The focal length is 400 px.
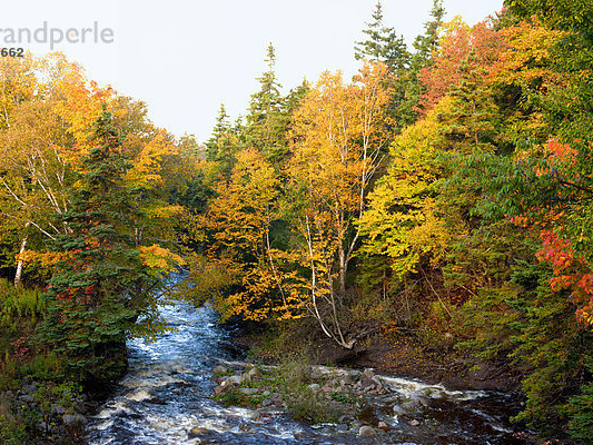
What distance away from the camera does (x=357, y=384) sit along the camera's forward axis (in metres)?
15.3

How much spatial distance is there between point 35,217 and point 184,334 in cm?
1049

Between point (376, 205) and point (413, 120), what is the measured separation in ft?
37.2

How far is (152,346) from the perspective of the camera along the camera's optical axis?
69.4 ft

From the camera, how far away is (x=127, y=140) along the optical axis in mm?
22094

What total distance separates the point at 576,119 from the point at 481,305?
27.2 feet

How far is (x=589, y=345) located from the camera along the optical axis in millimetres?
10163

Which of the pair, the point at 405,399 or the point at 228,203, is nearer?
the point at 405,399

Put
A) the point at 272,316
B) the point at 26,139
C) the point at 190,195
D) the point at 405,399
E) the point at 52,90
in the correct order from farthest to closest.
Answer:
the point at 190,195, the point at 272,316, the point at 52,90, the point at 26,139, the point at 405,399

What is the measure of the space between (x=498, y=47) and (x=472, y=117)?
36.0 feet

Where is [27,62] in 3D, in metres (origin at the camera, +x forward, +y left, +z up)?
(21.53, 14.84, 8.80)

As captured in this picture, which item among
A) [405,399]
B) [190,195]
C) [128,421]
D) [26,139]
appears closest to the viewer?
[128,421]

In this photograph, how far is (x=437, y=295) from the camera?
19.8 meters

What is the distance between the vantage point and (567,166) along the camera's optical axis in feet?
22.4

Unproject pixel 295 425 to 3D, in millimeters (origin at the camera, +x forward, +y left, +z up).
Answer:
(11825, 38, -6015)

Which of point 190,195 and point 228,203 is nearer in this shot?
point 228,203

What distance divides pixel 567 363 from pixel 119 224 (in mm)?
15461

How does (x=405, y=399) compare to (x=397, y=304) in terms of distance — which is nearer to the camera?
(x=405, y=399)

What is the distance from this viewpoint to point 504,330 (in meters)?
13.5

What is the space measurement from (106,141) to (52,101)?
21.0ft

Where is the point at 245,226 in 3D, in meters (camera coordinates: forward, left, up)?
(23.18, 2.99, -0.23)

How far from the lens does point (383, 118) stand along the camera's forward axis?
25489mm

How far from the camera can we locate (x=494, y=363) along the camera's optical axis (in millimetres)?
15789
